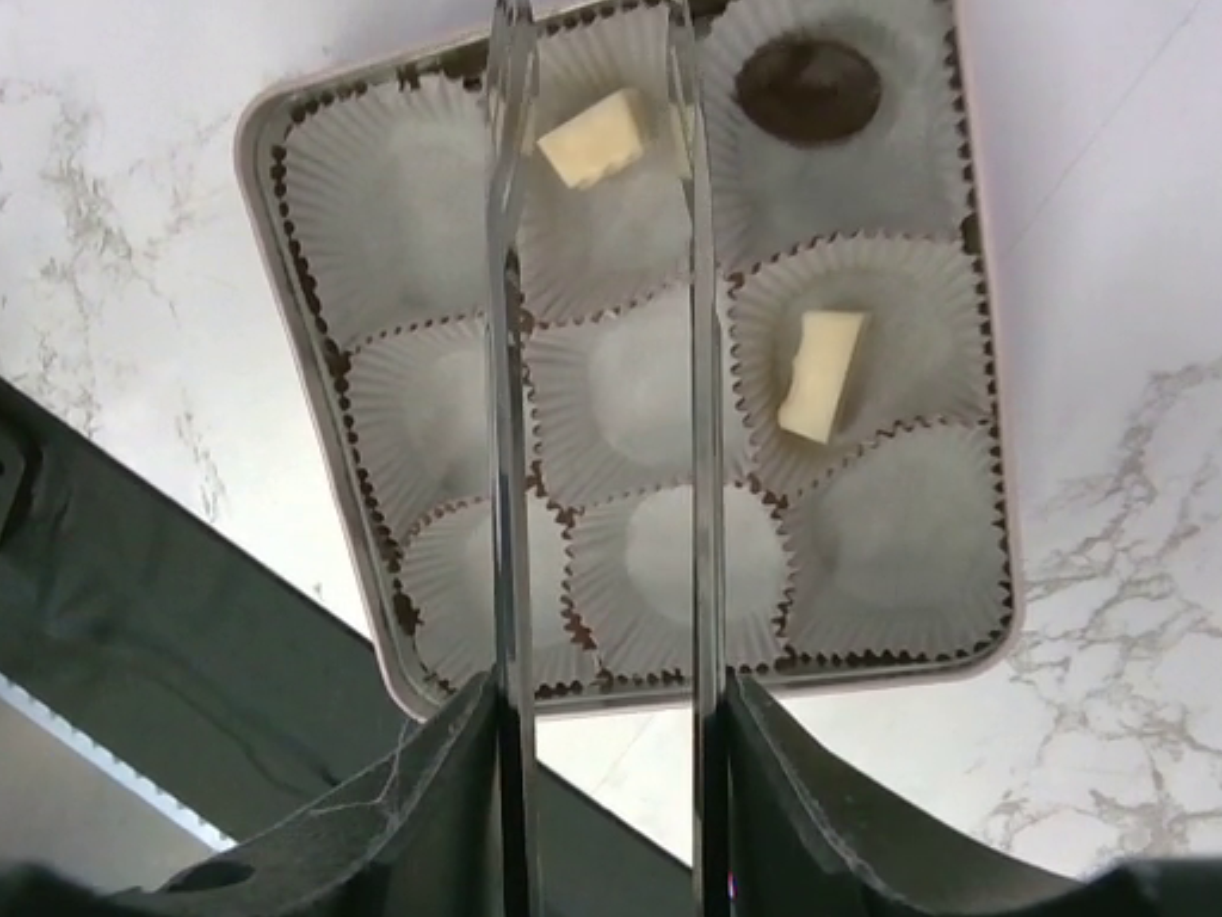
Which is safer from a crop that removes the top part of the photo, the cream-white chocolate at pixel (831,333) or the dark brown chocolate at pixel (805,89)?
the cream-white chocolate

Would turning the camera right swing it away from or toward the dark brown chocolate at pixel (805,89)?
toward

